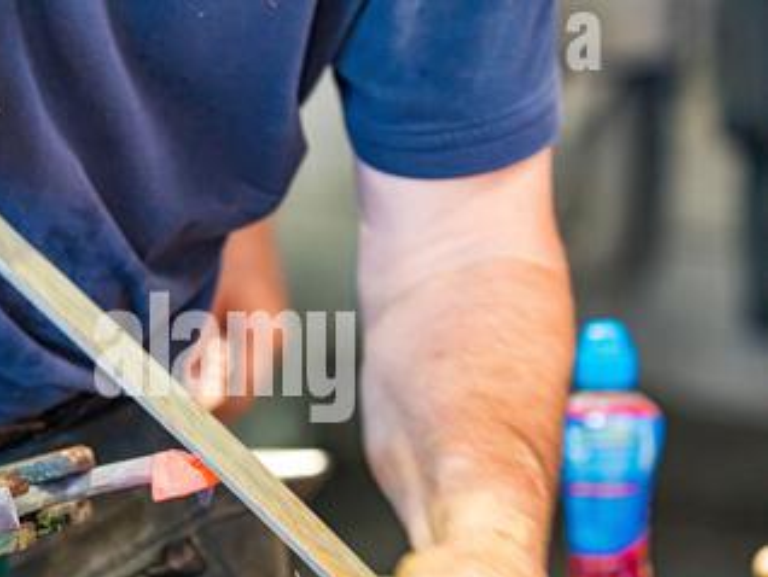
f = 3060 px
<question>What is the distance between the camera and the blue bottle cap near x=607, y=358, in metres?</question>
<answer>Close to 1.727m.</answer>
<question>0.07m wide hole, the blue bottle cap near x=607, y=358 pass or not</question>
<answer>yes</answer>
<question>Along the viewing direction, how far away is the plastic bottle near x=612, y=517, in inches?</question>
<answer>Approximately 66.8in.</answer>
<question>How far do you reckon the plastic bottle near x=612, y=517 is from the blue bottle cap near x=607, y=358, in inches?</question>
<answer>~3.7in</answer>
